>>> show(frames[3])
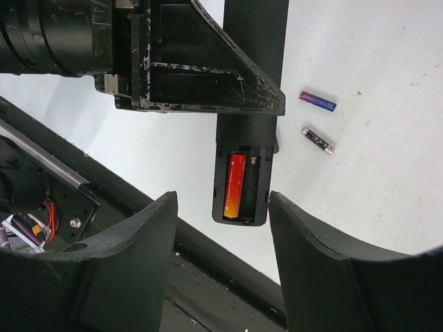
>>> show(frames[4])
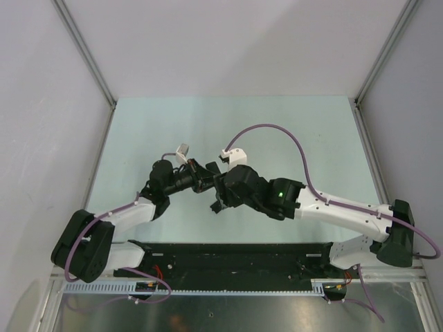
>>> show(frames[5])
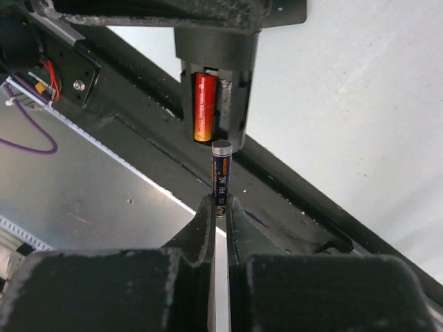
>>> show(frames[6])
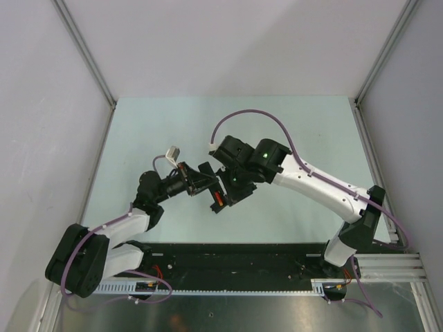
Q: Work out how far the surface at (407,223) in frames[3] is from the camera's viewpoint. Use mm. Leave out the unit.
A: 305
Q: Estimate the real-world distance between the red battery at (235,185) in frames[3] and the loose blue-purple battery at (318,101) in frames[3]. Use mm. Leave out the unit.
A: 195
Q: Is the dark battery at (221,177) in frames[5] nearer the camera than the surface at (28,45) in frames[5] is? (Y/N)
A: Y.
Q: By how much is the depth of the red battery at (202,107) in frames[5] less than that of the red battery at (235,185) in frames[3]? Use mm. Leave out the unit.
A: 30
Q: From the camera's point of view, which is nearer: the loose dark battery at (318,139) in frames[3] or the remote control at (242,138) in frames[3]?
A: remote control
